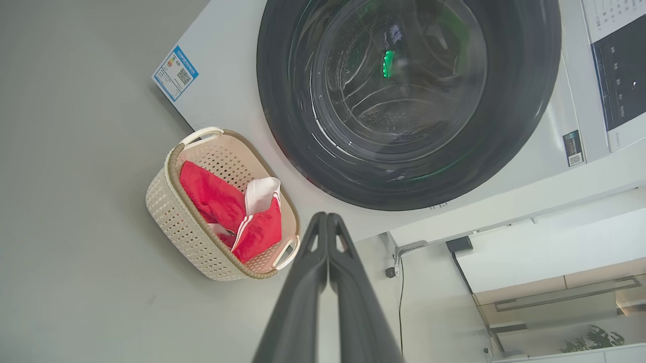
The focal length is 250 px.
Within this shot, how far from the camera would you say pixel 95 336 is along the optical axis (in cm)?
32.1

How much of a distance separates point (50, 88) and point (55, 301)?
297 mm

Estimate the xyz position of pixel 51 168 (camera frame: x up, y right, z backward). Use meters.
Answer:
(0.033, -0.371, -0.320)

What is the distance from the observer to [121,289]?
0.367 metres

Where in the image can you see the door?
(525, 101)

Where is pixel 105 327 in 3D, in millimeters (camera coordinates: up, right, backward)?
(-192, -308, -335)

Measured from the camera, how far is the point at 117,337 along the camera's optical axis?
345 mm

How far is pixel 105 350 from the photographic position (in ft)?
1.076

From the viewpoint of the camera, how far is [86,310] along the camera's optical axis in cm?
32.0

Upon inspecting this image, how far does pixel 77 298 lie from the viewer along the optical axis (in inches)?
12.41

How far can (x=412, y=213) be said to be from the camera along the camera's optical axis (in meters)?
0.485

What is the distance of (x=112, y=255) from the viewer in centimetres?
36.7
